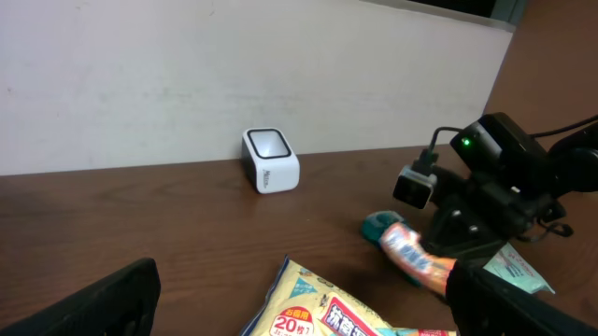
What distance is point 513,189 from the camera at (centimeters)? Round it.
Its depth is about 30 centimeters.
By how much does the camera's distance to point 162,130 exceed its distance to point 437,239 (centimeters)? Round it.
30 centimeters behind.
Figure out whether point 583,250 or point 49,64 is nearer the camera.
I'd say point 49,64.
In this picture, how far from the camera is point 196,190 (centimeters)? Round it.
About 55 centimeters.
